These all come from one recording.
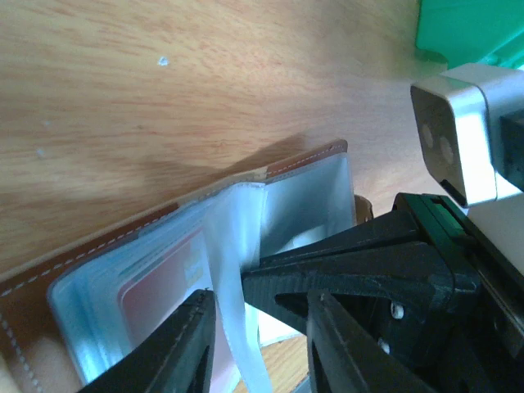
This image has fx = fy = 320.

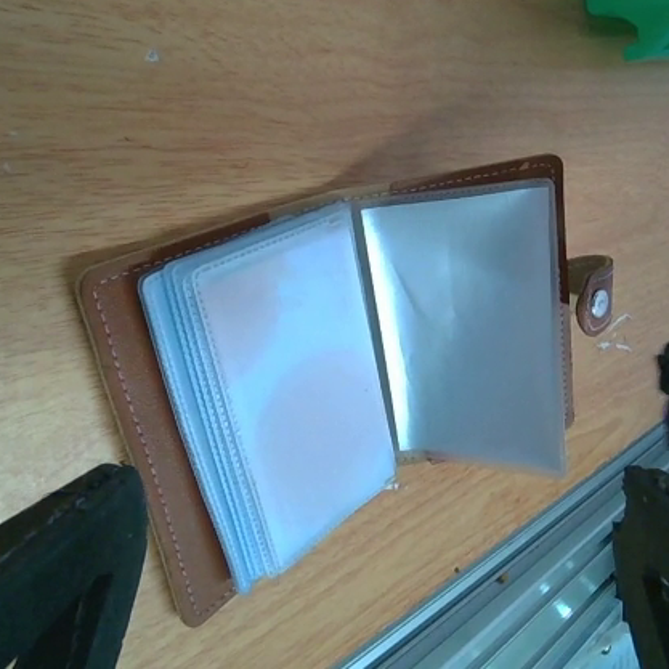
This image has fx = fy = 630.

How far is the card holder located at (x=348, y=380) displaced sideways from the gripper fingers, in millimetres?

left: 10 mm

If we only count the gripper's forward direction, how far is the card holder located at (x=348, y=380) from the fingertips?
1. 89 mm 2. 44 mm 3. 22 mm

1

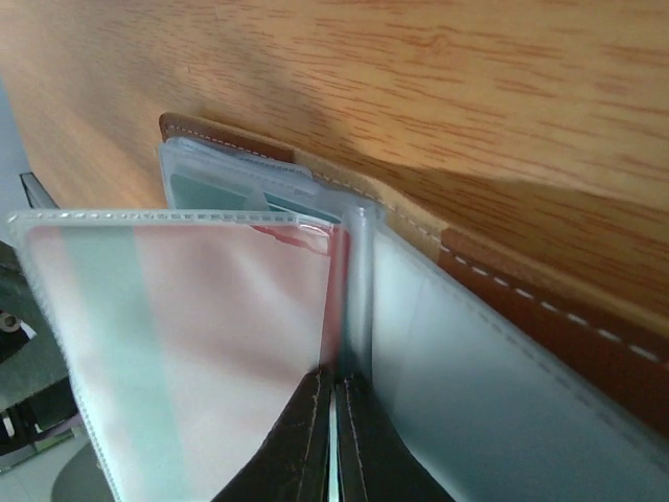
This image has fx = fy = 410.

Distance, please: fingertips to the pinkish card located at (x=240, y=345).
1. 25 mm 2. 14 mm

1

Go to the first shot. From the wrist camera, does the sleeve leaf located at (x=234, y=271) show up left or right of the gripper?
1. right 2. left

2

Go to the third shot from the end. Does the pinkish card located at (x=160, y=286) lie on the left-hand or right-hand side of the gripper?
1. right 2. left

2

